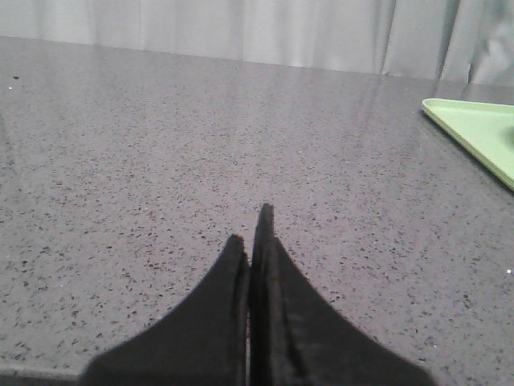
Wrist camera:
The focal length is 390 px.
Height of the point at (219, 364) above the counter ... 9.7 cm
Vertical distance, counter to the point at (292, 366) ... 9.3 cm
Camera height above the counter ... 14.9 cm
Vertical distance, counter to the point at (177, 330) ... 9.3 cm
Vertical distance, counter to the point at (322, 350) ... 9.5 cm
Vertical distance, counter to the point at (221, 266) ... 8.1 cm
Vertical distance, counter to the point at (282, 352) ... 9.1 cm
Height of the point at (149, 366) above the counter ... 9.7 cm
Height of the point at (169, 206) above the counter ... 0.0 cm
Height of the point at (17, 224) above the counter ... 0.0 cm
